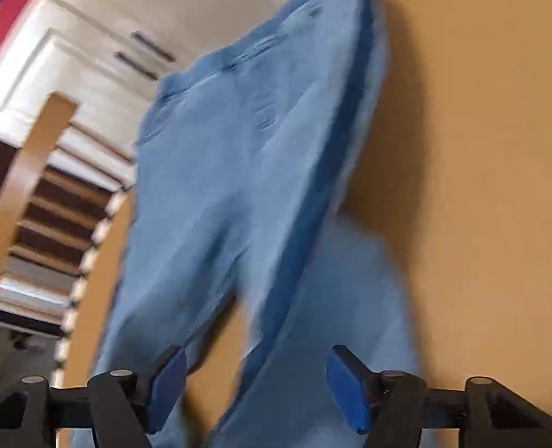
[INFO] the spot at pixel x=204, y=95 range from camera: 13.6 inches
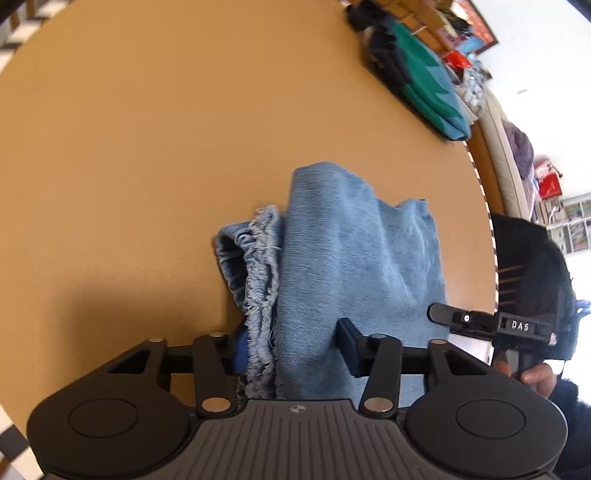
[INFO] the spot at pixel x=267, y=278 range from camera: 5.2 inches
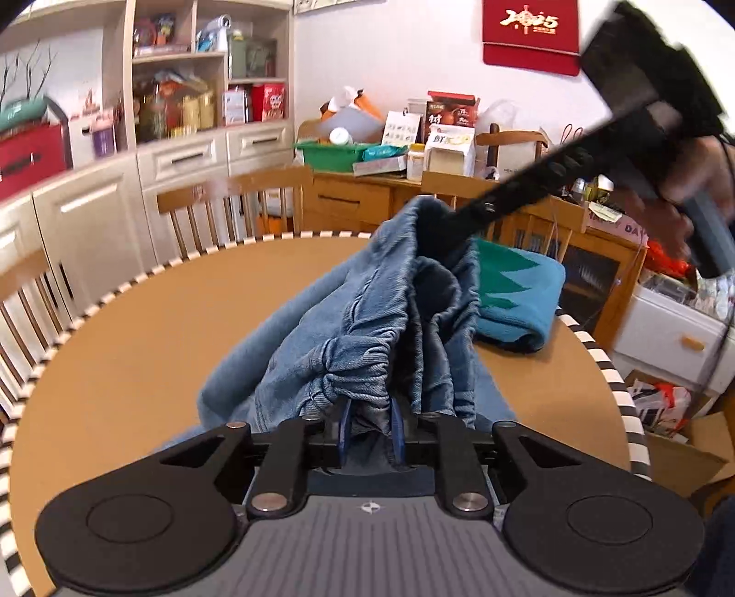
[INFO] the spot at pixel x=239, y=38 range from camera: 44.4 inches
